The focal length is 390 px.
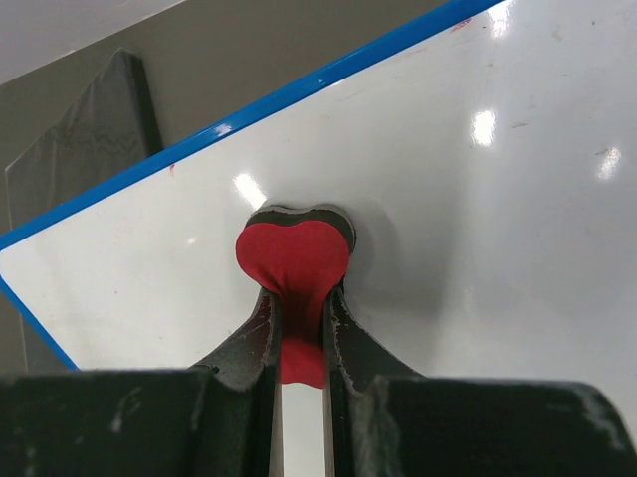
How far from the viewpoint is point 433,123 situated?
0.115m

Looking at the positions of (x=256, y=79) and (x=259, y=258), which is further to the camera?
(x=256, y=79)

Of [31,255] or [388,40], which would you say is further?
[31,255]

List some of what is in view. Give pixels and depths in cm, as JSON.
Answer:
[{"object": "red heart-shaped eraser", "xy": [294, 256], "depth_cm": 12.6}]

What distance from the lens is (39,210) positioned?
16.48 inches

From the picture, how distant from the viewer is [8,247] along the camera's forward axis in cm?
17.5

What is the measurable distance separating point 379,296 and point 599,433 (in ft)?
0.380

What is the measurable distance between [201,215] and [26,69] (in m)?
0.494

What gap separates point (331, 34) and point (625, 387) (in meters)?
0.279

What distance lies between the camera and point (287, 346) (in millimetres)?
131

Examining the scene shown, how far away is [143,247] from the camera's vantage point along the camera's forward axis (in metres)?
0.160

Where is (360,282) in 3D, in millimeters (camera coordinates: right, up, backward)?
(16, -15, -147)

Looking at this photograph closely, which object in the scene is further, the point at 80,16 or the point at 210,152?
the point at 80,16

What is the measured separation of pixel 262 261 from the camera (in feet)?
0.420

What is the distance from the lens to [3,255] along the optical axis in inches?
7.01

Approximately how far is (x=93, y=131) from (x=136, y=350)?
0.286m

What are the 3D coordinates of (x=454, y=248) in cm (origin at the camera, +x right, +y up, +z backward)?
(4.6, -0.2, -13.3)

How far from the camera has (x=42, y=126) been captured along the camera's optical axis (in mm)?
449
